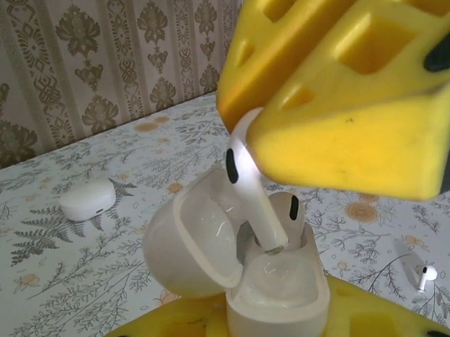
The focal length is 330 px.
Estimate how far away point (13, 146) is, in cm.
47.0
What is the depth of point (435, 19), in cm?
4.8
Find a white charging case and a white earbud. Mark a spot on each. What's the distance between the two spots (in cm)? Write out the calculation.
White charging case: pixel (88, 199), depth: about 36.5 cm
White earbud: pixel (245, 177), depth: about 7.0 cm
Offset in the image plane: about 20.2 cm
Depth offset = 36.5 - 7.0 = 29.5 cm
Distance = sqrt(offset in the image plane^2 + depth offset^2) = sqrt(20.2^2 + 29.5^2) = 35.8 cm
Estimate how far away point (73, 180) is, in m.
0.436
